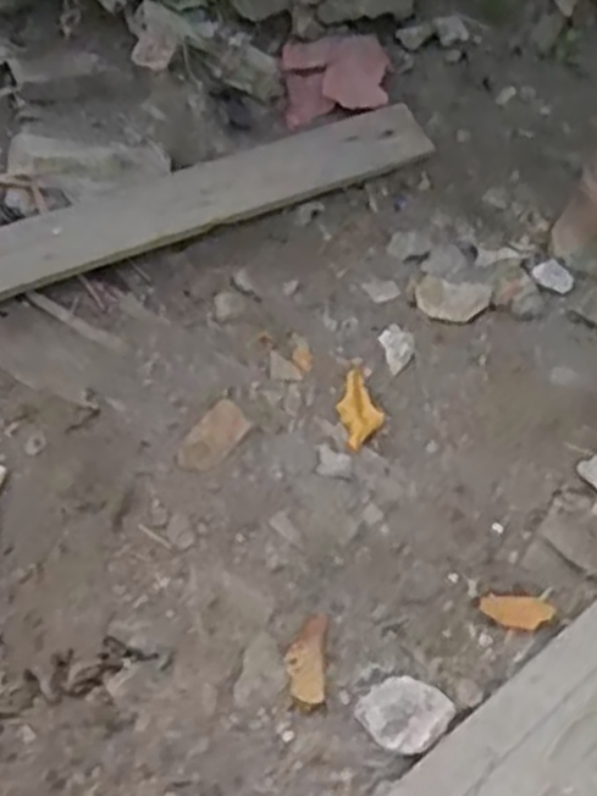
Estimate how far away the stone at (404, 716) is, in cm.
74.1
